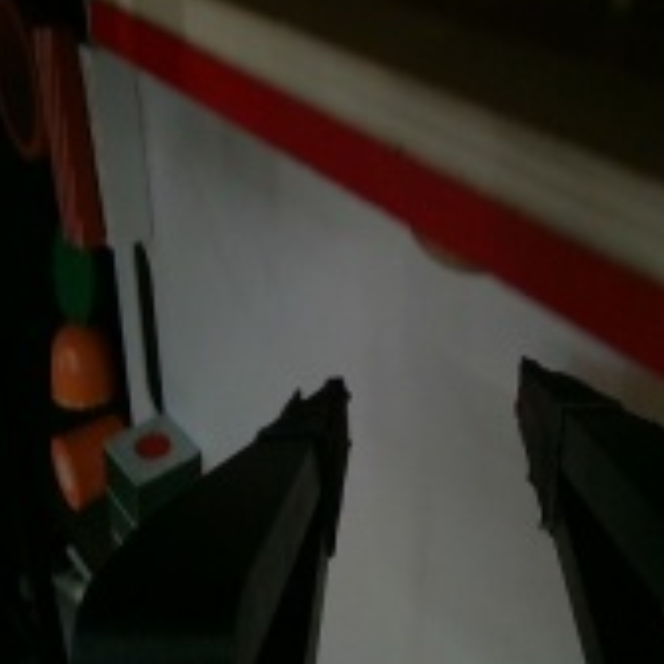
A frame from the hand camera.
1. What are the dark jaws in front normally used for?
They are used for gripping and picking up objects.
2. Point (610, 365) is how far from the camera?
About 17.0 centimeters from the camera.
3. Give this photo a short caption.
Open gripper over a white surface
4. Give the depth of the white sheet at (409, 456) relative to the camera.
Roughly 24.4 centimeters from the viewpoint.
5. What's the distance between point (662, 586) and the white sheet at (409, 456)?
Looks like 16.7 centimeters.
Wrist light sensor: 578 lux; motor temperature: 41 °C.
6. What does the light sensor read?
The wrist light sensor reads 578 lux.
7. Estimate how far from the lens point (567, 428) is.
That's 10.8 centimeters.
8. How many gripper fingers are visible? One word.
Two
